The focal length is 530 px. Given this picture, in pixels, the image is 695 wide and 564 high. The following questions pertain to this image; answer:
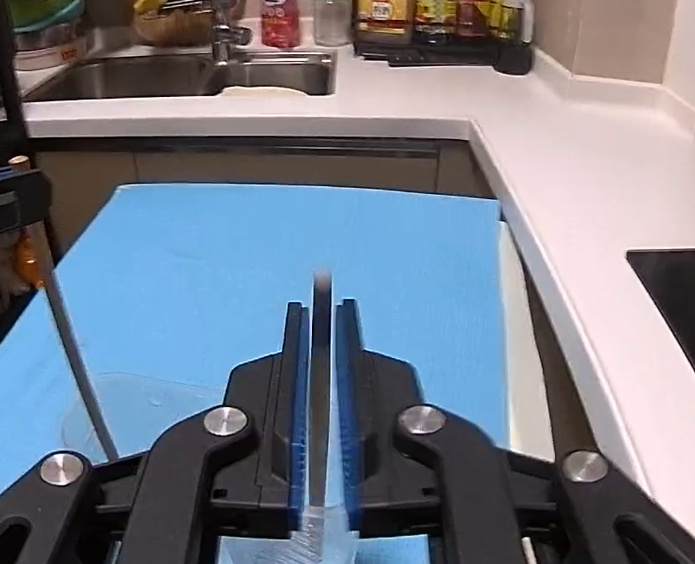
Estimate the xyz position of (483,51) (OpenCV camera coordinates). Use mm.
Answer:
(322, -520, 1109)

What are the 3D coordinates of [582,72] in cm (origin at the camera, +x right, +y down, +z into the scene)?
(45.3, -37.8, 87.3)

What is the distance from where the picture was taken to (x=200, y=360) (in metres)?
0.468

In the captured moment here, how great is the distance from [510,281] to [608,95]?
573 millimetres

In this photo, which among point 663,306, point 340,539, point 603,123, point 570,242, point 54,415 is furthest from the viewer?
point 603,123

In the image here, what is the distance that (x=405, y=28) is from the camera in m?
1.090

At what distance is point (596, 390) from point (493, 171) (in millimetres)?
388

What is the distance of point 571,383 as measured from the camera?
0.454m

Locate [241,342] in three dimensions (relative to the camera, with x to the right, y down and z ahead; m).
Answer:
(-0.098, 0.058, 0.488)

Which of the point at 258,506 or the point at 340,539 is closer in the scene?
the point at 258,506

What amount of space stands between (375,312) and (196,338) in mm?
176

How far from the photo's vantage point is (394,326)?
0.508 metres

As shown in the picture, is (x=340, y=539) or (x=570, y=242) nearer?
(x=340, y=539)

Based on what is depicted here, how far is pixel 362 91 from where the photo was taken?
931 millimetres

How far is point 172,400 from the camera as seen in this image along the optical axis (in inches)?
16.98

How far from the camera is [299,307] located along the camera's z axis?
0.397 feet

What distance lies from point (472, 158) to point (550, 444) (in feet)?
1.877

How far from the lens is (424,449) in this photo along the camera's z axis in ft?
0.260

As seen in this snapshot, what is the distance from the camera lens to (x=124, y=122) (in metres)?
0.820

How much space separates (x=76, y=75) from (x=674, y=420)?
1347mm

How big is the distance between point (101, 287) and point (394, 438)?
538mm

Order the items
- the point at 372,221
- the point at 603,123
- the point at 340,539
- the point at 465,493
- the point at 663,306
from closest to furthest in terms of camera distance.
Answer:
the point at 465,493, the point at 340,539, the point at 663,306, the point at 372,221, the point at 603,123

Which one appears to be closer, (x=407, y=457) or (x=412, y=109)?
(x=407, y=457)
